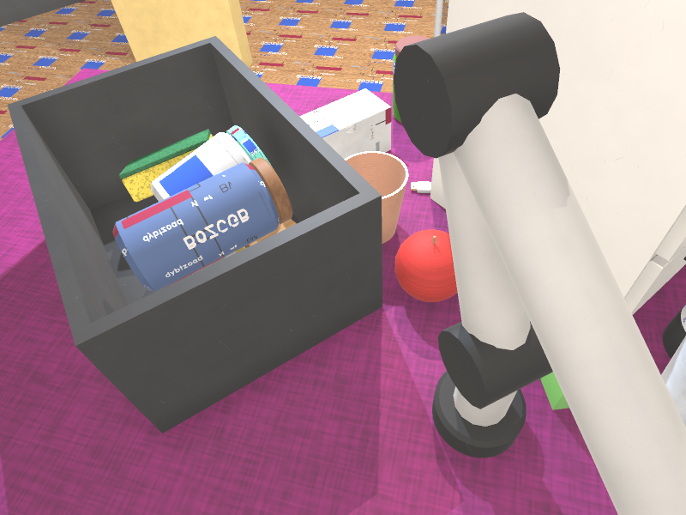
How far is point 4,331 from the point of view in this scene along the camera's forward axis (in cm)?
55.3

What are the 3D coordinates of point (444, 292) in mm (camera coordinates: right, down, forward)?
(106, 36, 497)

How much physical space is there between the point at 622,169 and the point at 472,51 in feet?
0.775

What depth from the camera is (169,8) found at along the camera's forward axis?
1968 mm

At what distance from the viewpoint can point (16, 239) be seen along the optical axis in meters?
0.651

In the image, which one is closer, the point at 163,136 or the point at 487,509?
the point at 487,509

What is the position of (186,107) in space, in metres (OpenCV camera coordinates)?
(-0.215, -0.205, 0.655)

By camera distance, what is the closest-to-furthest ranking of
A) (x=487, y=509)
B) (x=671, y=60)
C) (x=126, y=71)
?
(x=671, y=60) < (x=487, y=509) < (x=126, y=71)

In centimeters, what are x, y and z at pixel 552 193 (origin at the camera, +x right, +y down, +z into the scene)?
(10.5, -3.2, 23.8)

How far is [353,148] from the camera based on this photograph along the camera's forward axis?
674 millimetres

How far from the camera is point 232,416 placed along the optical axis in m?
0.469

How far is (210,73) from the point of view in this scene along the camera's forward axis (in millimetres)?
642

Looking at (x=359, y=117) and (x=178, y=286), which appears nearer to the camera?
(x=178, y=286)

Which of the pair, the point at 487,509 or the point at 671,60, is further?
the point at 487,509

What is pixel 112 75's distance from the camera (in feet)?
1.898

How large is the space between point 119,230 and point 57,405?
0.705 ft

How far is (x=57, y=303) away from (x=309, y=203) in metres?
0.328

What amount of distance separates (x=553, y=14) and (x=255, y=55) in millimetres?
2063

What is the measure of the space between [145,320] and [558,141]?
38.5 centimetres

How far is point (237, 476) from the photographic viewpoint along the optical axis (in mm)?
432

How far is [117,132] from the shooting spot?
62.6 cm

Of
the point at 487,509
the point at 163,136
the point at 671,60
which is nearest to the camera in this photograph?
the point at 671,60

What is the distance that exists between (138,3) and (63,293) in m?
2.053
